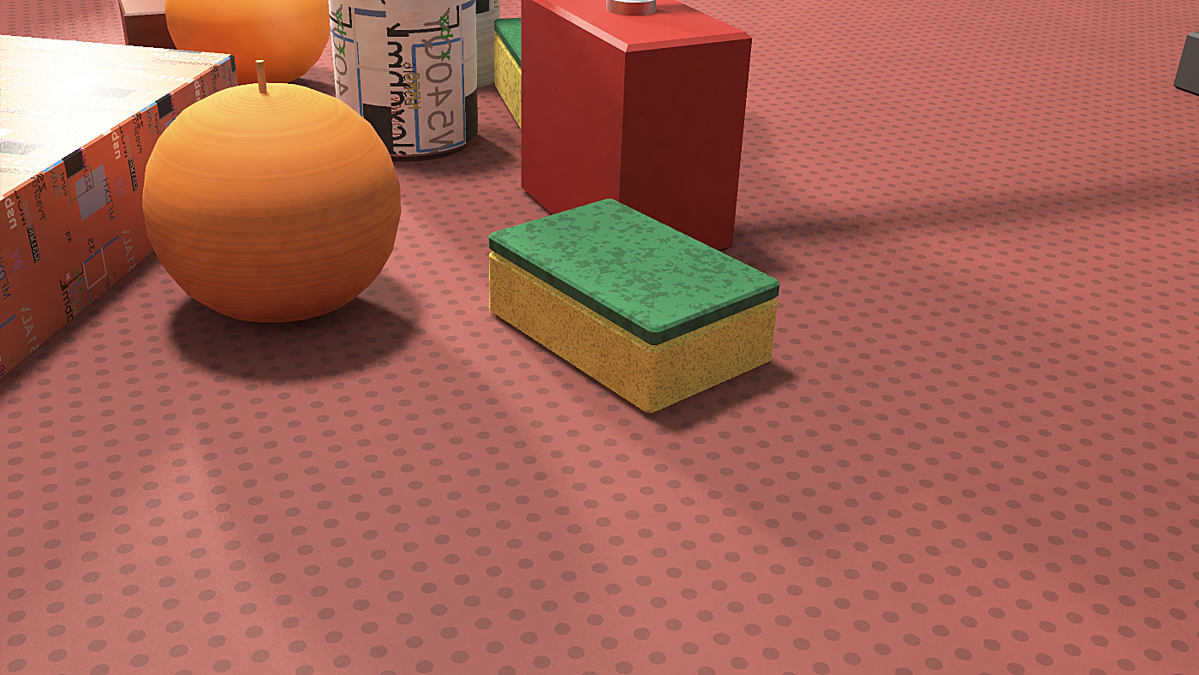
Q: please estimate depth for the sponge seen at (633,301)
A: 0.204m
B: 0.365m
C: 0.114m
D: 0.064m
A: B
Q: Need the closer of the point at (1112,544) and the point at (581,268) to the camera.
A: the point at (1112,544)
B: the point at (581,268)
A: A
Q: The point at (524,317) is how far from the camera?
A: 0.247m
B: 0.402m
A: B
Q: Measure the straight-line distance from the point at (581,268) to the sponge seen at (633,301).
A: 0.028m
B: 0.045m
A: A
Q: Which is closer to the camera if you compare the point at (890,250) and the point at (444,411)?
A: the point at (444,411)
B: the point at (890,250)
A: A
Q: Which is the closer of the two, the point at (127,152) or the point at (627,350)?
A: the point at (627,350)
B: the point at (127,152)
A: A
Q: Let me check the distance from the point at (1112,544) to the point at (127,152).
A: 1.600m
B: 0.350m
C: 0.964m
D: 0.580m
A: B
